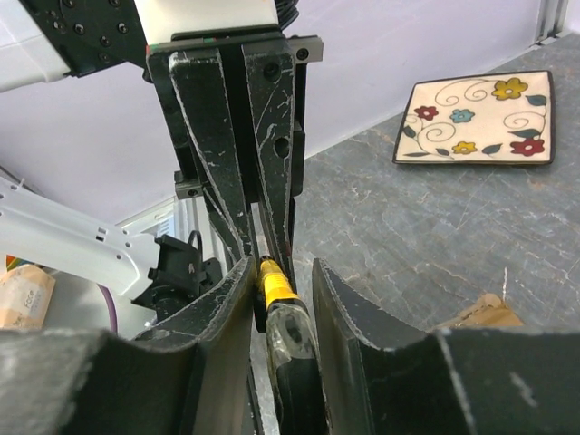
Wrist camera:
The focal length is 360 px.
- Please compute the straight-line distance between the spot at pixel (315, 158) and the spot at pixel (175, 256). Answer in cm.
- 34.1cm
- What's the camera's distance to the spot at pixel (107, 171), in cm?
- 66.6cm
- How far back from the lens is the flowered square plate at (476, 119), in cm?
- 56.4cm
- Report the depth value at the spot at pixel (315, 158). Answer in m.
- 0.662m
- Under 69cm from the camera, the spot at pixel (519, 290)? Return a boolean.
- True
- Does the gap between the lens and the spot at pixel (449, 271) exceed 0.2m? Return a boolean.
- True
